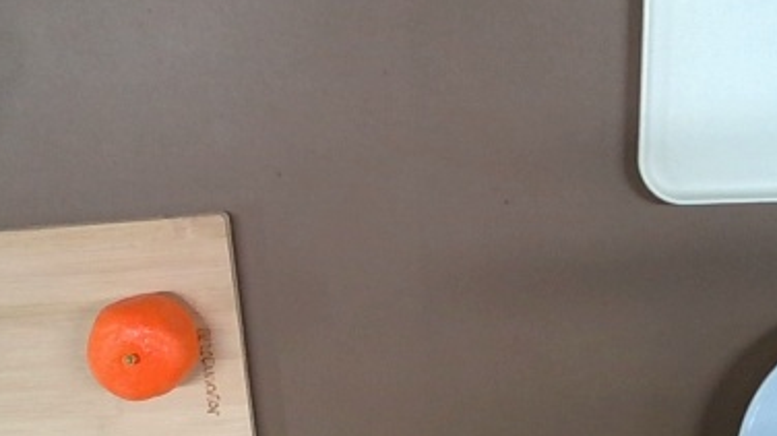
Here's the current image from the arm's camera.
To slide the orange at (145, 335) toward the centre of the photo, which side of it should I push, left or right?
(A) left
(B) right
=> (A) left
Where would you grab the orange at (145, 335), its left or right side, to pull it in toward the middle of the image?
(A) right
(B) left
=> (A) right
